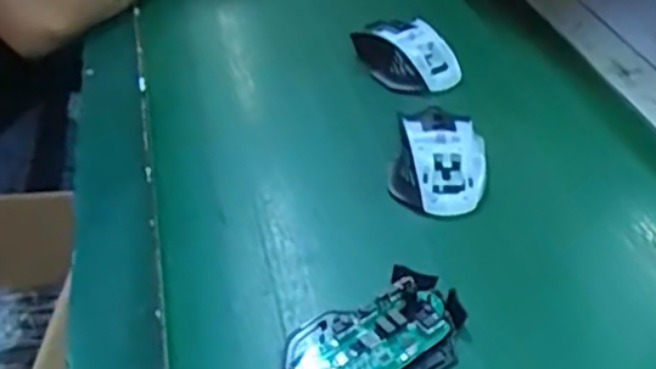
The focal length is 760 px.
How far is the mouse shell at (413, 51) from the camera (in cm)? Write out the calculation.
Edges: (357, 55), (456, 55)
Physical span ≈ 8.7 cm
Apparent span = 456 - 357 = 99 px
Depth = focal length × physical span / apparent span = 760 × 8.7 / 99 = 66.8 cm
